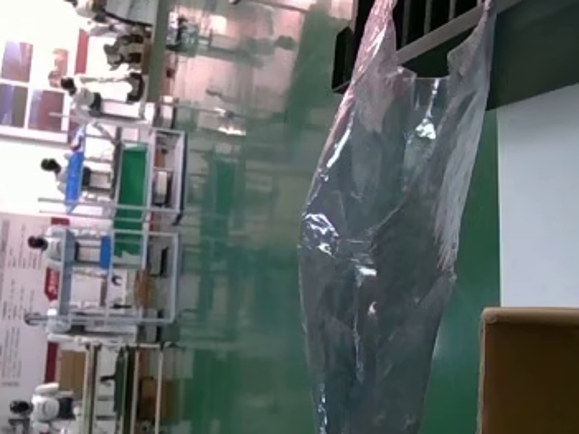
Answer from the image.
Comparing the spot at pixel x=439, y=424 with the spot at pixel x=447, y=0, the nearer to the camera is the spot at pixel x=447, y=0.
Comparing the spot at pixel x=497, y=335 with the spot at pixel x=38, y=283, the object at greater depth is the spot at pixel x=38, y=283.
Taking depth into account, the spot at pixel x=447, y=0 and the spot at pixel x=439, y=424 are 1.69 m apart.
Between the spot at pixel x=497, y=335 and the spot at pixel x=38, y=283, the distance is 6.37 m.
